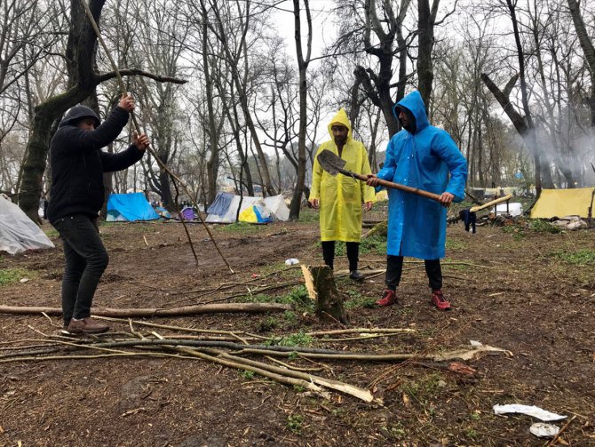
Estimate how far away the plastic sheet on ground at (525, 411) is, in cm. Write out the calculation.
Edge pixels: (493, 406), (566, 417)
Actual size ≈ 38.4 cm
Size in the image = √((566 - 493)² + (417 - 406)²) = 74 px
Focal length ≈ 410 px
Distance from the camera = focal length × actual size / size in the image = 410 × 38.4 / 74 = 212.8 cm
